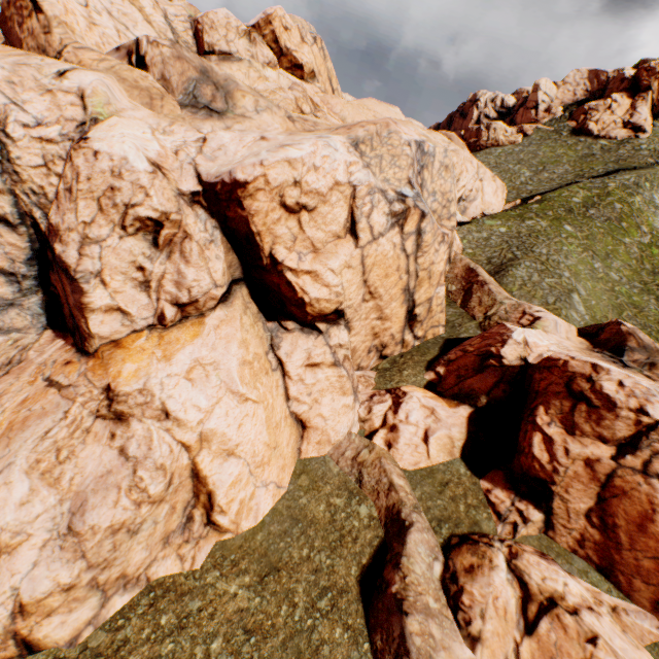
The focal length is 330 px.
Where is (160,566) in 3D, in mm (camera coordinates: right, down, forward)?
(-6924, 9702, 13469)

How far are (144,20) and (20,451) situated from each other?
1414 inches

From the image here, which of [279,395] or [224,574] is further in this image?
[279,395]

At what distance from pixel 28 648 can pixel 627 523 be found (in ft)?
75.6

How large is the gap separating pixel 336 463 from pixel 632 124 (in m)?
84.8

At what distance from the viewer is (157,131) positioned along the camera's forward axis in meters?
19.0

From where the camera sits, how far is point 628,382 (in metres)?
15.9

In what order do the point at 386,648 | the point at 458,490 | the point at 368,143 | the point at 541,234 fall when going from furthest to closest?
the point at 541,234 → the point at 368,143 → the point at 458,490 → the point at 386,648

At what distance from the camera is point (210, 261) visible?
16.7 metres

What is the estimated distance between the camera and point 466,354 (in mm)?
23547

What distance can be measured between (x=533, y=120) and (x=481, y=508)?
89682mm

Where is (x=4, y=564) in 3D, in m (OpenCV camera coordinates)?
(-10.83, 7.84, 10.98)

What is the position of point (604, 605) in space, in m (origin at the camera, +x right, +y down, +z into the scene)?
(10.80, 10.84, 12.92)

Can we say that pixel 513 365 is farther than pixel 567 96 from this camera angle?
No

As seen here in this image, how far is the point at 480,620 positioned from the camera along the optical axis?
1212 centimetres

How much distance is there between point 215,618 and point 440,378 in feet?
59.2

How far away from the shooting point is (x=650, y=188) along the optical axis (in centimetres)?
4356

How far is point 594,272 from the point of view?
33.4 m

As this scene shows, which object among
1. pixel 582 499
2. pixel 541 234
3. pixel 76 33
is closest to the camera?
pixel 582 499

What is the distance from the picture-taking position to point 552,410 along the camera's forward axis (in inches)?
682

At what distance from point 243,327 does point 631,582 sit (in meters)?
20.5

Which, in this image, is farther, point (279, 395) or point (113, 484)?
point (279, 395)

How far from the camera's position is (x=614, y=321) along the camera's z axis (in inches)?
1003
